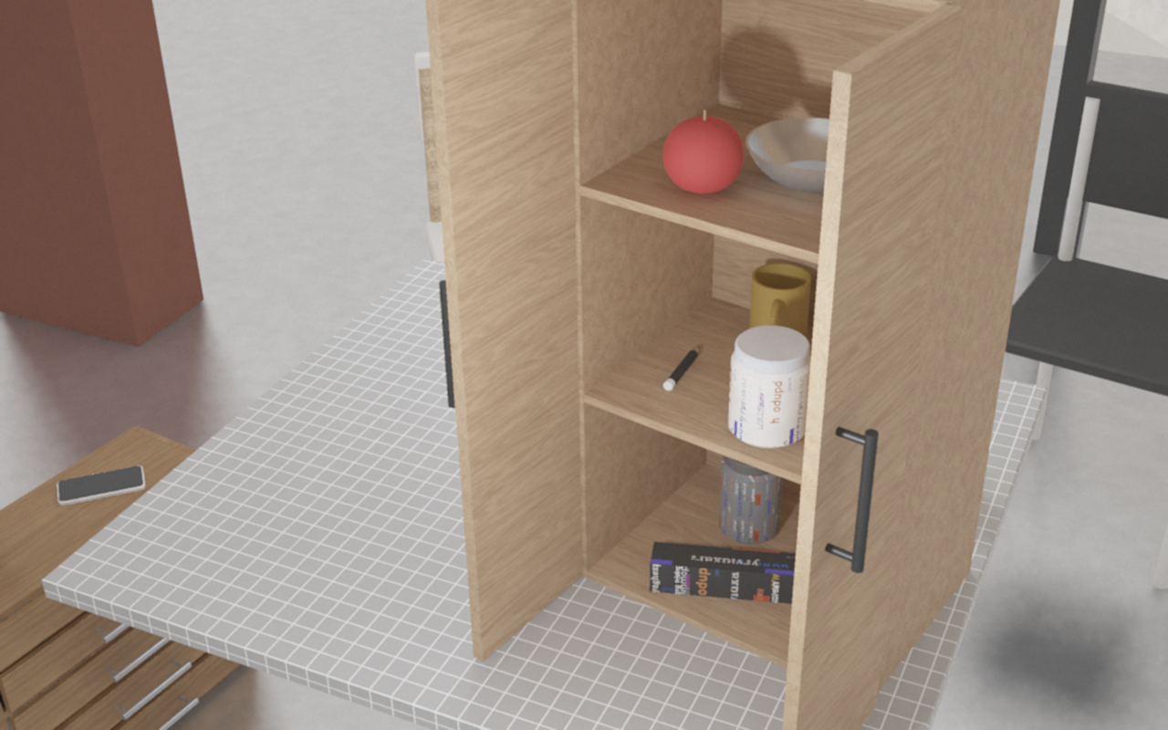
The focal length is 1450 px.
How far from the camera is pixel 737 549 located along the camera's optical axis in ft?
5.45

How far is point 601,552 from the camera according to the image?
1712mm

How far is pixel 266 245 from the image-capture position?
4235mm

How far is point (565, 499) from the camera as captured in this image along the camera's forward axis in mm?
1614

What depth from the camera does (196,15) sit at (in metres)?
6.08

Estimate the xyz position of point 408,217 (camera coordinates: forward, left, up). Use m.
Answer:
(4.383, 0.530, 0.444)

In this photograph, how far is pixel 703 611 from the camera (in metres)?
1.63

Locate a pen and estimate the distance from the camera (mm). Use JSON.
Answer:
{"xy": [681, 369], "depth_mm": 1590}

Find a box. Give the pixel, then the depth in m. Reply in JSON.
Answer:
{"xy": [722, 572], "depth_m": 1.633}

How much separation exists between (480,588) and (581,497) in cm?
17.7

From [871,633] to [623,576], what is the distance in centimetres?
35.5

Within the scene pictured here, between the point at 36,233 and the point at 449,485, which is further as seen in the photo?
the point at 36,233

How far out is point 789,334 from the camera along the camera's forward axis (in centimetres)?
146.5

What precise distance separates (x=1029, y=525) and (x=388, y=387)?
160.1cm

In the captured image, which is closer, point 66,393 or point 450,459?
point 450,459

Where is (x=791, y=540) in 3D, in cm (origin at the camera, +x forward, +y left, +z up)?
(173.9, -24.8, -21.0)

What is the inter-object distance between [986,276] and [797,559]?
0.37 meters

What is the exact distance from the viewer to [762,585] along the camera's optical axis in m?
1.63

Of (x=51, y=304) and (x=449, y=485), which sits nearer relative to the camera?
(x=449, y=485)
